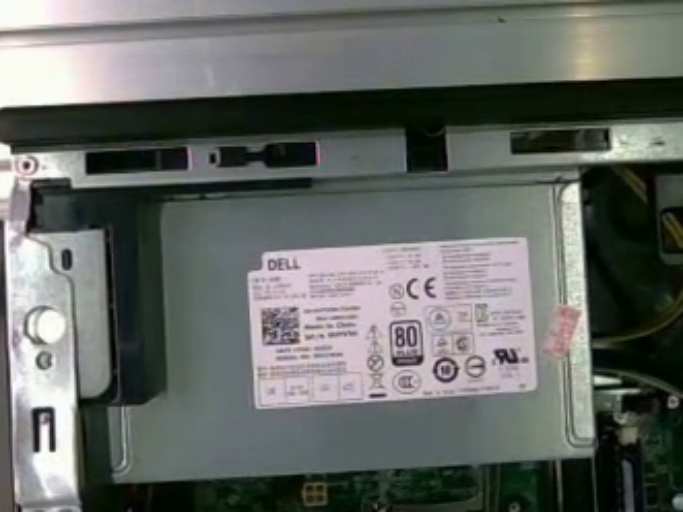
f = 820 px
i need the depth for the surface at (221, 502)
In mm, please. 362
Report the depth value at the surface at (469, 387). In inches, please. 8.9
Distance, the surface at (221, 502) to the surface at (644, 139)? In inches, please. 9.5
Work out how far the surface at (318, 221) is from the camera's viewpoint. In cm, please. 22.3
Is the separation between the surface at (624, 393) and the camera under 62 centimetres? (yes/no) Yes.
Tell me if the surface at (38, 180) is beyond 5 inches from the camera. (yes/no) Yes.
